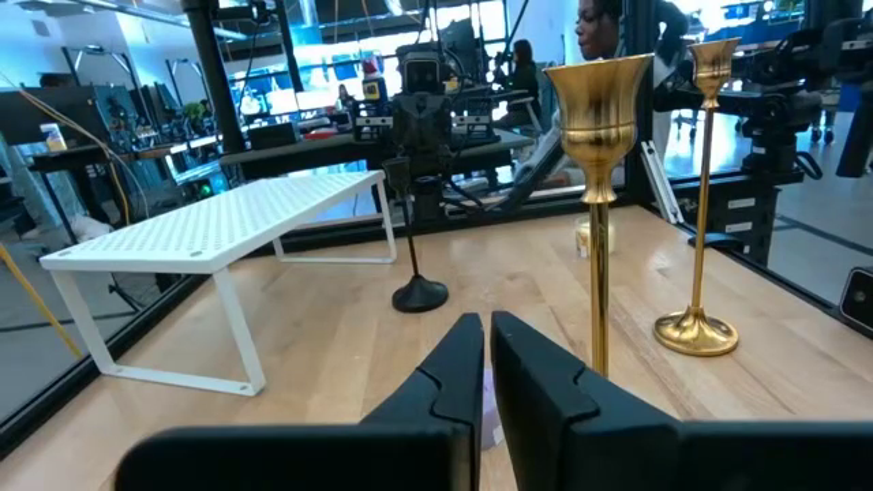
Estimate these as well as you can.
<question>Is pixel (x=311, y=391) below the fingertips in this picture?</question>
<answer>yes</answer>
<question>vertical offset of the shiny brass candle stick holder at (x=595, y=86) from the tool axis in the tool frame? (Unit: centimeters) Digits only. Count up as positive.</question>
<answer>5.6</answer>
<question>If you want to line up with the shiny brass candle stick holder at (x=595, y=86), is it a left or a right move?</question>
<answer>right</answer>
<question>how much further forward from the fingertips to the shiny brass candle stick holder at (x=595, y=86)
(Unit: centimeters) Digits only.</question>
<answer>3.9</answer>
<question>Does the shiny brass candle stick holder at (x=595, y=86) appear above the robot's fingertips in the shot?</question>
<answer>yes</answer>
